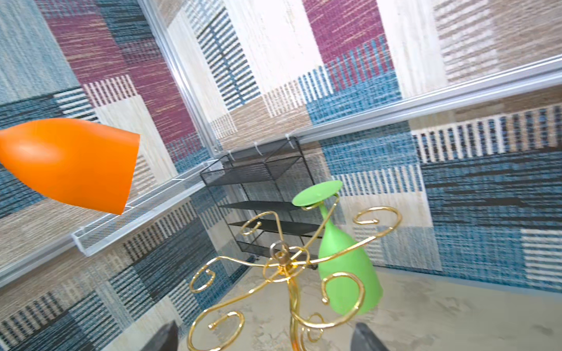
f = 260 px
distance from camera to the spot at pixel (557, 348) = 41 centimeters
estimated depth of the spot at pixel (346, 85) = 58 centimeters
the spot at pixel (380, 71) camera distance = 53 centimeters
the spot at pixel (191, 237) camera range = 88 centimeters
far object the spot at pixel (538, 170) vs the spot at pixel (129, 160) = The spot at pixel (538, 170)
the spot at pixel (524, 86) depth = 37 centimeters
